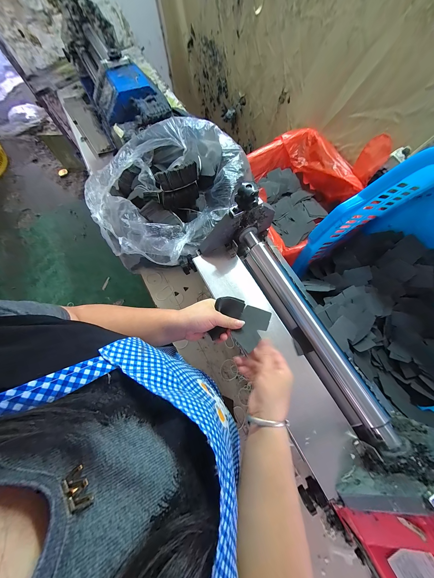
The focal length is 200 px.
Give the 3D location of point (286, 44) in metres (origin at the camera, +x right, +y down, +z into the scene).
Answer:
(0.200, -0.706, 0.565)

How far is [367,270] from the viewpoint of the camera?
0.512 meters

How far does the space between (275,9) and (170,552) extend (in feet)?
3.368

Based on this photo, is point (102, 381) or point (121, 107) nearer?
point (102, 381)

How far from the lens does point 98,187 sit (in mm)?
525

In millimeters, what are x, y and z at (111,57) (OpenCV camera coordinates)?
(-310, -683, 579)

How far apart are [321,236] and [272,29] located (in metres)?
0.641

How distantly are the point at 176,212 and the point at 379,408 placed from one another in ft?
1.994

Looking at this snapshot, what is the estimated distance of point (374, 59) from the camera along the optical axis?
42.3cm

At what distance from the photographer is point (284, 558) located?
20.6 cm

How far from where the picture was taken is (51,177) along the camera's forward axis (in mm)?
1525

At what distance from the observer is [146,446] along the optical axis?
168 millimetres

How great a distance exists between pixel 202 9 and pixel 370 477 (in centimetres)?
142.1

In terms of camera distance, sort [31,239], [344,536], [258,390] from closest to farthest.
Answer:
[258,390]
[344,536]
[31,239]

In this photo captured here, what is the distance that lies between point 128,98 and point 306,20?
50.6 cm

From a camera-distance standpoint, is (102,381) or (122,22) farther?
(122,22)

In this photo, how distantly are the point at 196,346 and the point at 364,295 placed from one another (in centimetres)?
45.8

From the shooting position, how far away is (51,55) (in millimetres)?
883

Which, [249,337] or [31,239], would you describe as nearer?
[249,337]

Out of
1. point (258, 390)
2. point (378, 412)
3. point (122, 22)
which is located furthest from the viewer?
point (122, 22)

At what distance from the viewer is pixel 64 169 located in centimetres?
150.8

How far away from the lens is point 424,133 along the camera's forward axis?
16.30 inches

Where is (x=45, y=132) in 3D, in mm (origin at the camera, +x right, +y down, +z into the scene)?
(-1119, -1021, 1281)
